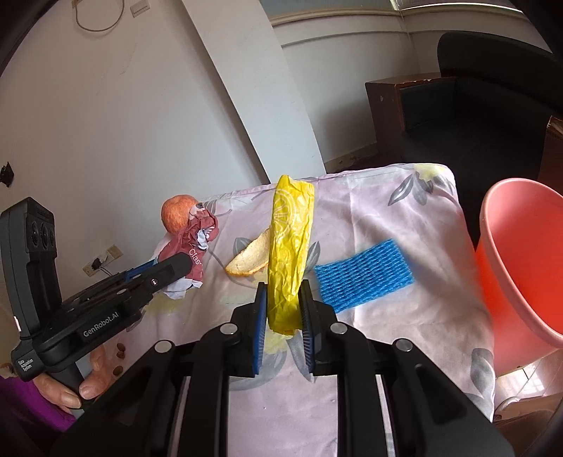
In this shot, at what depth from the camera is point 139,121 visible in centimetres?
75.1

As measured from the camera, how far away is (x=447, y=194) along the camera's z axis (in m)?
0.216

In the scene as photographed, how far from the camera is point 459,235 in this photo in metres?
0.176

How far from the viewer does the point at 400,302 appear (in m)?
0.170

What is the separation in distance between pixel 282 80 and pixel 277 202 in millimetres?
848

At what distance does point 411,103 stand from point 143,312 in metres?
0.994

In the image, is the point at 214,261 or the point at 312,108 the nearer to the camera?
the point at 214,261

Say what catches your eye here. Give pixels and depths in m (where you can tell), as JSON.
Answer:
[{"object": "floral tablecloth", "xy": [404, 316], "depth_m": 0.158}, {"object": "pink plastic bin", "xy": [520, 267]}, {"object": "yellow plastic bag", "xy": [289, 253], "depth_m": 0.114}, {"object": "blue foam fruit net", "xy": [364, 276]}]

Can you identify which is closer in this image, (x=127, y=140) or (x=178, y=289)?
(x=178, y=289)

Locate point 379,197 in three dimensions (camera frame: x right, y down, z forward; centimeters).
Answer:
(13.1, -4.6, 27.2)

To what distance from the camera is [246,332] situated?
0.080m

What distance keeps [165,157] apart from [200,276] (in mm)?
959

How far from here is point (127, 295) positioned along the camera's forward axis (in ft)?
0.323

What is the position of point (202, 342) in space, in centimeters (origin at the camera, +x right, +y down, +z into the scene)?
(-3.0, 4.2, 7.0)

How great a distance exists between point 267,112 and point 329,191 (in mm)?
664

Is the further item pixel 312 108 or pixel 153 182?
pixel 312 108

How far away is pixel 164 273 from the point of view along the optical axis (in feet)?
0.473

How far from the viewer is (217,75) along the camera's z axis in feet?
2.409
